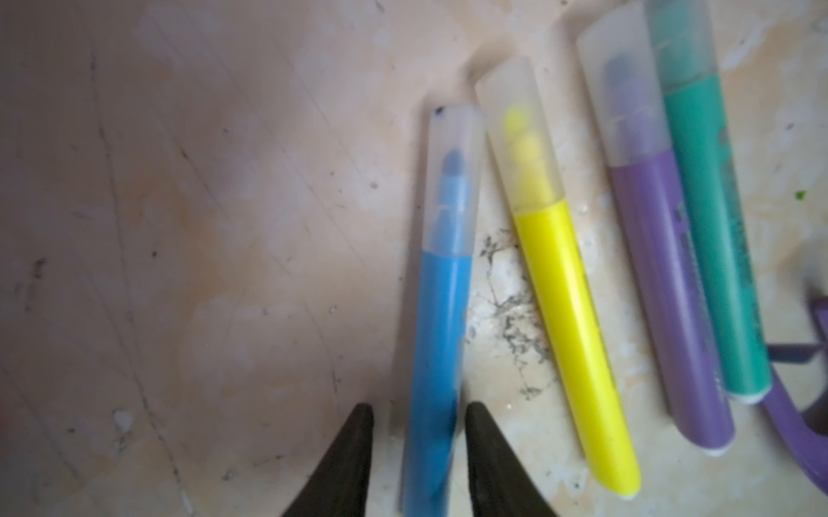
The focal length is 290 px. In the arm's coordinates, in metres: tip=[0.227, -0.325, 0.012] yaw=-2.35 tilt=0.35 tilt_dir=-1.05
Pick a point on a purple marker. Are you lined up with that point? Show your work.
Purple marker: pixel (613, 45)
Going straight down, the gripper lands at: (418, 420)
Gap right in the picture: about 0.054 m
Gap up in the picture: about 0.106 m
Picture right, in the arm's axes = (cos(yaw), sin(yaw)) = (cos(-2.35), sin(-2.35)) = (-0.703, -0.711)
Picture up, in the arm's axes = (-sin(yaw), cos(yaw)) = (0.711, -0.703)
Move = gap right * picture right + gap up * picture up = 0.054 * (-0.703, -0.711) + 0.106 * (0.711, -0.703) = (0.037, -0.113) m
Goal = tip + move = (0.227, -0.325) + (0.037, -0.113) = (0.264, -0.438) m
Length of the move = sqrt(0.037^2 + (-0.113)^2) = 0.119 m
Lined up (within 0.02 m)? 0.119 >= 0.02, so no
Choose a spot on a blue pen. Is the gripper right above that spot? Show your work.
Blue pen: pixel (455, 126)
Going straight down, the gripper lands at: (418, 420)
Gap right in the picture: about 0.010 m
Gap up in the picture: about 0.084 m
Picture right, in the arm's axes = (cos(yaw), sin(yaw)) = (cos(-2.35), sin(-2.35)) = (-0.703, -0.711)
Picture up, in the arm's axes = (-sin(yaw), cos(yaw)) = (0.711, -0.703)
Move = gap right * picture right + gap up * picture up = 0.010 * (-0.703, -0.711) + 0.084 * (0.711, -0.703) = (0.053, -0.066) m
Goal = tip + move = (0.227, -0.325) + (0.053, -0.066) = (0.280, -0.391) m
Length of the move = sqrt(0.053^2 + (-0.066)^2) = 0.085 m
Lined up (within 0.02 m)? 0.085 >= 0.02, so no
